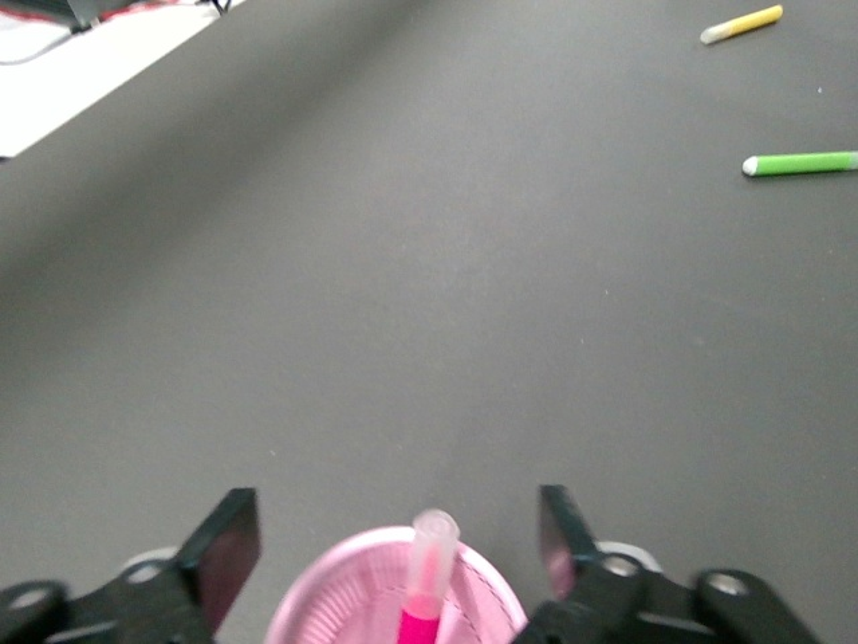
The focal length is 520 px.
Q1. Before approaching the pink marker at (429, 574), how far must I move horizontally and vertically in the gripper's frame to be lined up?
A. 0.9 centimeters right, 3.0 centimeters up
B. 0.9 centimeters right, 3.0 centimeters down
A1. B

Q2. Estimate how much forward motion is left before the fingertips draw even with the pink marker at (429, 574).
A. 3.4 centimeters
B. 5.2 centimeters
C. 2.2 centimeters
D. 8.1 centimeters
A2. C

